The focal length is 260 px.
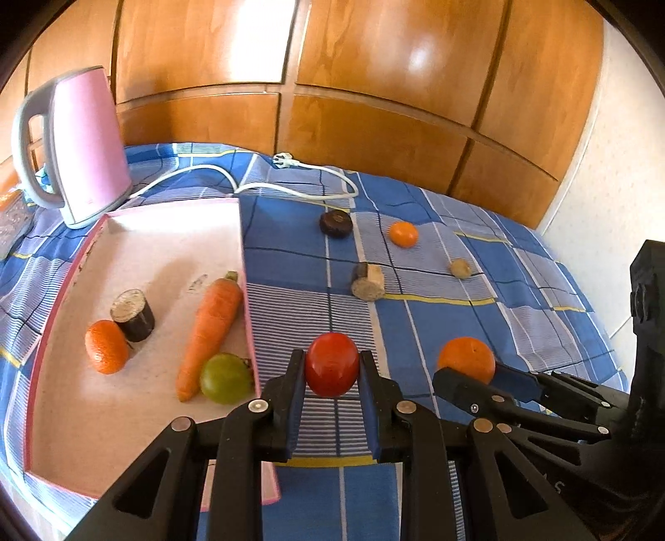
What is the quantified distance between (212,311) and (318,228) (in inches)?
7.15

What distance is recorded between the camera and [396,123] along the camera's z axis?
0.40 meters

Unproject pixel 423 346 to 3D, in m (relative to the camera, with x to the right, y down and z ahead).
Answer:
(0.082, 0.050, 0.213)

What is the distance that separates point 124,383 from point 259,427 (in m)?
0.14

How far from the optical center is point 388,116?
1.269 ft

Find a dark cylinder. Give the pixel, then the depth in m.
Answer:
(131, 315), 0.143 m

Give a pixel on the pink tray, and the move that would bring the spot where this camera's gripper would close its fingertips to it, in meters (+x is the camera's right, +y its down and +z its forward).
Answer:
[137, 246], offset (-0.217, -0.084, 0.094)

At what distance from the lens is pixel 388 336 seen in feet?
0.70

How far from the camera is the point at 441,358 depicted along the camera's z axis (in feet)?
0.47

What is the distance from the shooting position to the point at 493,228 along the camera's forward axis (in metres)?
0.43

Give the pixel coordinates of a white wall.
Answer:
(614, 167)

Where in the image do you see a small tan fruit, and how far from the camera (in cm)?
[460, 269], 28.7 cm

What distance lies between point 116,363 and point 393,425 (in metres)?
0.17

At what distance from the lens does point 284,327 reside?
202 mm

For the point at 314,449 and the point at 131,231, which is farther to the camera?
the point at 131,231

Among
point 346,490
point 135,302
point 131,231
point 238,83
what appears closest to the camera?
point 346,490

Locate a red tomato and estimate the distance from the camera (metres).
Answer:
[331, 364], 0.105 metres

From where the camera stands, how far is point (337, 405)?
0.16 meters

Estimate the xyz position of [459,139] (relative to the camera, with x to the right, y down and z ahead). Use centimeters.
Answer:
(26.9, -31.4, 41.5)

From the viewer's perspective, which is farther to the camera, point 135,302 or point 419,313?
point 419,313

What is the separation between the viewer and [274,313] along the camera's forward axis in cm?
21.1

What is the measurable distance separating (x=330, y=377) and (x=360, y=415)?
0.250 feet

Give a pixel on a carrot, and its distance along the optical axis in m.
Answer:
[210, 327], 0.157 m
